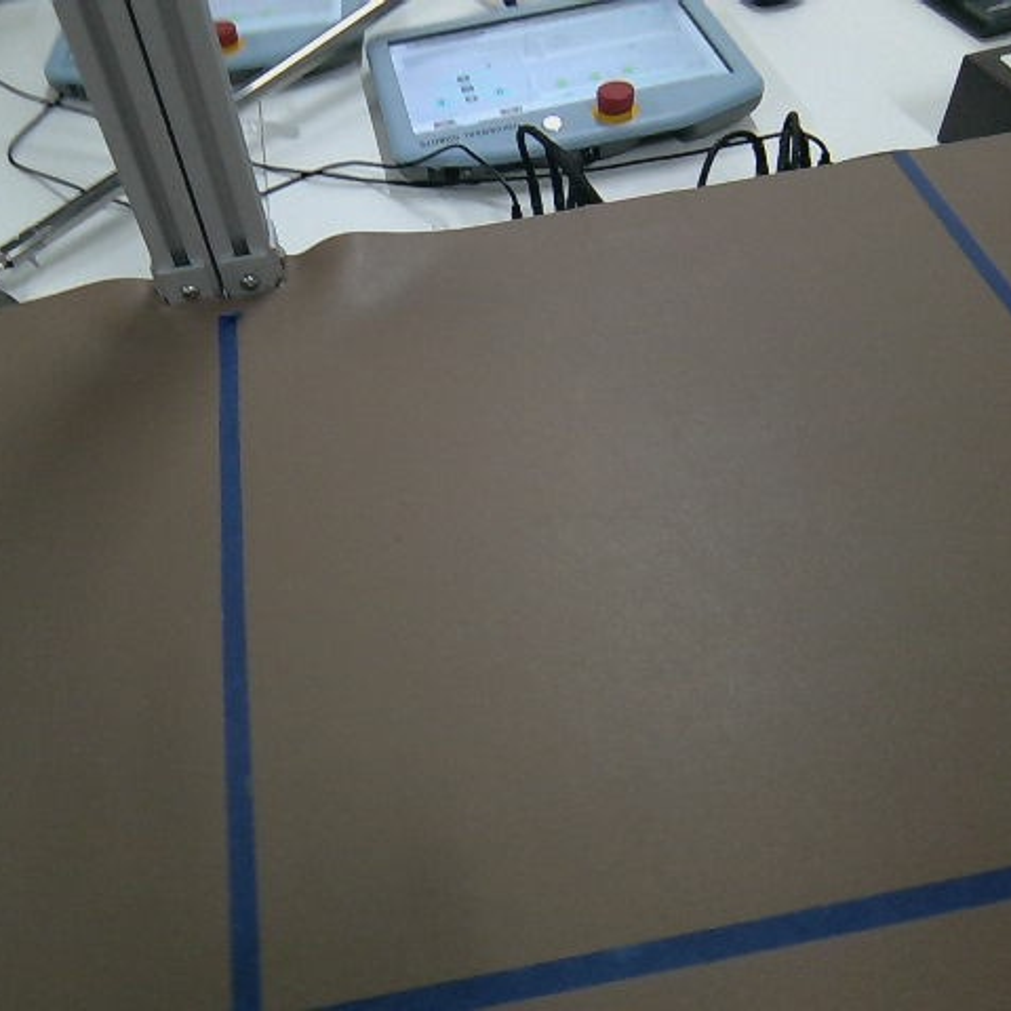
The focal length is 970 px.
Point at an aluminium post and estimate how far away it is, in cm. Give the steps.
Position in the image: (182, 150)
Endpoints: (113, 159), (239, 123)
Span in pixels = sqrt((239 - 113)**2 + (159 - 123)**2) = 131 px
Physical span ~ 6.3 cm
Distance = focal length * physical span / span in pixels = 970 * 6.3 / 131 = 46.6 cm
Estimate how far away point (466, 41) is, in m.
0.85
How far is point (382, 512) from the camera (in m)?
0.44
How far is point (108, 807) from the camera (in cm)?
36.9
